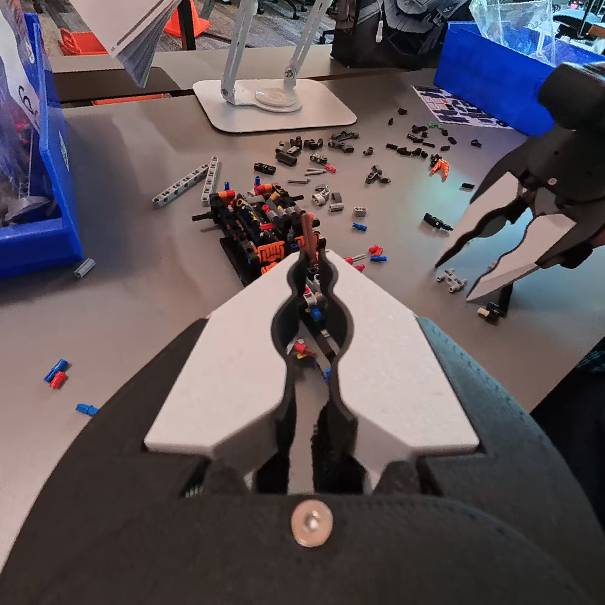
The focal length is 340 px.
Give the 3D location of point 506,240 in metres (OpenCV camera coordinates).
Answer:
(0.237, -0.072, 0.379)

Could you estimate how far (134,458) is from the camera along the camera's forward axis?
64 mm

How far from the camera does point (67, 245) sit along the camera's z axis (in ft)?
0.822

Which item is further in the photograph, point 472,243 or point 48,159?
point 472,243

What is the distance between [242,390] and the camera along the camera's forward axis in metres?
0.076

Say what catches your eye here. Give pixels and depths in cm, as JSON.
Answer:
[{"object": "half-built chassis", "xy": [256, 221], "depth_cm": 29.4}, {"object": "thin brown axle", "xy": [308, 234], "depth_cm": 14.6}]

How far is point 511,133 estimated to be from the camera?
566 mm

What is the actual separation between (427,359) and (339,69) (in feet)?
2.442

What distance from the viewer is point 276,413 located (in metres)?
0.071

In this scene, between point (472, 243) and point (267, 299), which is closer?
point (267, 299)

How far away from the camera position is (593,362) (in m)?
0.302

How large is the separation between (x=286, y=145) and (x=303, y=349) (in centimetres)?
30.9

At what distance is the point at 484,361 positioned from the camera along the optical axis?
0.277m

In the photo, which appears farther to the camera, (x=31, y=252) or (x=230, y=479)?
(x=31, y=252)

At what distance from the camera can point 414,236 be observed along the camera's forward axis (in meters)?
0.364

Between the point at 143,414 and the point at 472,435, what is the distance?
6.5 cm

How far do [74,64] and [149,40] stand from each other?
0.296 meters

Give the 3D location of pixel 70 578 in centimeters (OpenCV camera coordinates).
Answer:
(-3.0, 3.6, 4.7)
